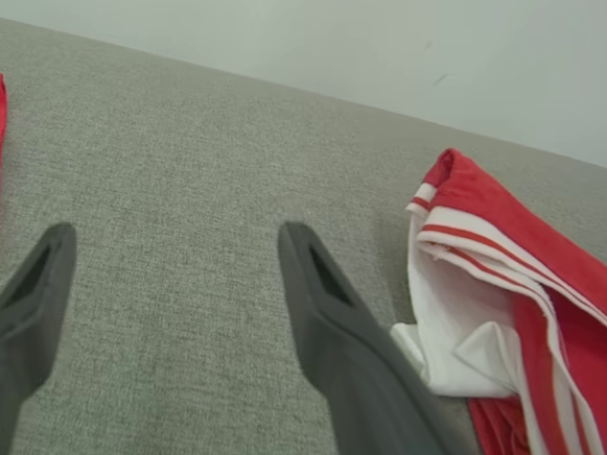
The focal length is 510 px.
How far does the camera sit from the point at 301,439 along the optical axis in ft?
0.577

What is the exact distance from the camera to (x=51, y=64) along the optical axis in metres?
0.306

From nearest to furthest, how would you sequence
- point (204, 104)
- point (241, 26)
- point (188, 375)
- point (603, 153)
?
1. point (188, 375)
2. point (204, 104)
3. point (241, 26)
4. point (603, 153)

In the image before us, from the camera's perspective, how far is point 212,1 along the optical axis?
0.524 meters

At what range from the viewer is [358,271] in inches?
9.55

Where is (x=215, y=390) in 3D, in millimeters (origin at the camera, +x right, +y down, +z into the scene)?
(-30, 55, 175)

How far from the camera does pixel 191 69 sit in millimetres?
384

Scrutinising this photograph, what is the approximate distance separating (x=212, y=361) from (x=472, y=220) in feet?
0.391

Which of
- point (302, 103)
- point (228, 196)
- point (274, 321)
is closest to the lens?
point (274, 321)

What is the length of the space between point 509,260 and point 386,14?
1.387ft

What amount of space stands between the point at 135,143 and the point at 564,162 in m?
0.371

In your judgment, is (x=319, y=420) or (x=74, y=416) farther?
(x=319, y=420)

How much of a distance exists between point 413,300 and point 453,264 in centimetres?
3.4

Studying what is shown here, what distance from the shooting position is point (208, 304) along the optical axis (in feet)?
0.648

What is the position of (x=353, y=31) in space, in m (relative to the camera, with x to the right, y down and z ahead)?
(0.054, -0.214, 0.572)

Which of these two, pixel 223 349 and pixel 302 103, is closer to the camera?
pixel 223 349

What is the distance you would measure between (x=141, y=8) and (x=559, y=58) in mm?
467

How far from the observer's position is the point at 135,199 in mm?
224

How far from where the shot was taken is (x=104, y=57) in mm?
347

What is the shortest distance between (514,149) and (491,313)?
266 millimetres

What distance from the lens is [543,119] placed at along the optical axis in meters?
0.675

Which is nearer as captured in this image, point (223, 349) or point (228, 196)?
point (223, 349)

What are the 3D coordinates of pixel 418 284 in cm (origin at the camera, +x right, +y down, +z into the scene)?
(4.5, 2.3, 22.8)
